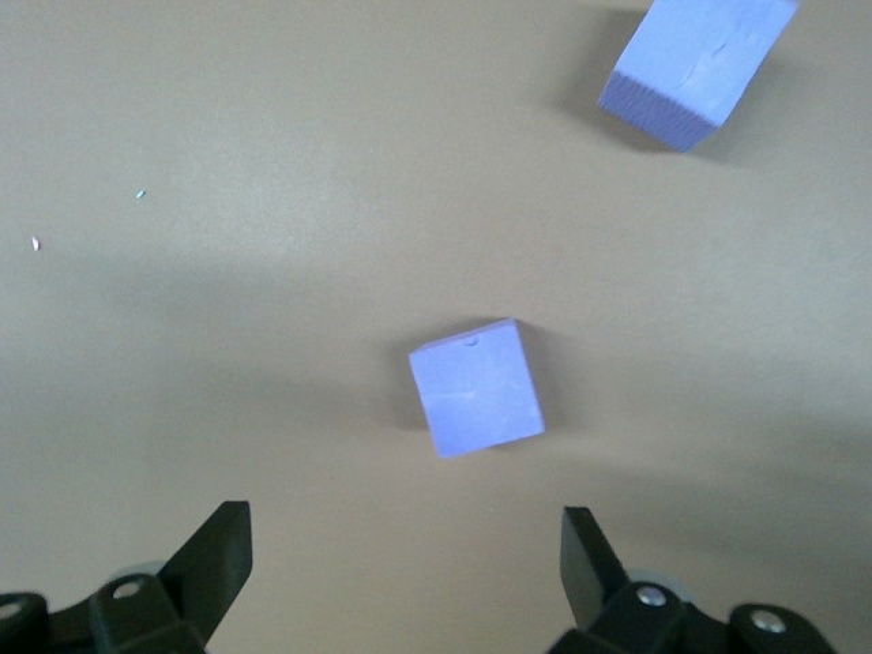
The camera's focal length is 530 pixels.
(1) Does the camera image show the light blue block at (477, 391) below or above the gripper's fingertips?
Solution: In the camera image, the light blue block at (477, 391) is above the gripper's fingertips.
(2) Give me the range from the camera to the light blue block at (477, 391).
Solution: About 28.1 cm.
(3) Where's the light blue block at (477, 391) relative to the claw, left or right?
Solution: Going by the photo, right.
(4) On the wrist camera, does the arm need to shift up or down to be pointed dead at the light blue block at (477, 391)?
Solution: Up.
